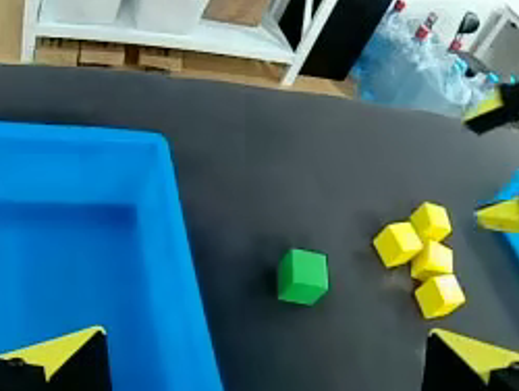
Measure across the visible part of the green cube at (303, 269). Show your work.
Real size ≈ 4.2 cm
Endpoints: (303, 250), (303, 304)
Size in pixels = 304 − 250 = 54 px
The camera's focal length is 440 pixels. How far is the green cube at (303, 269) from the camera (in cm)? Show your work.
Depth = focal length × real size ÷ size in pixels = 440 × 4.2 ÷ 54 = 34.2 cm
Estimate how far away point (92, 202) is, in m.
0.31
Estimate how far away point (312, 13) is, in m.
1.77
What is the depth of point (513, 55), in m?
2.63
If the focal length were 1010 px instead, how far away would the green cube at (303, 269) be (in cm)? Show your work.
Depth = focal length × real size ÷ size in pixels = 1010 × 4.2 ÷ 54 = 78.6 cm
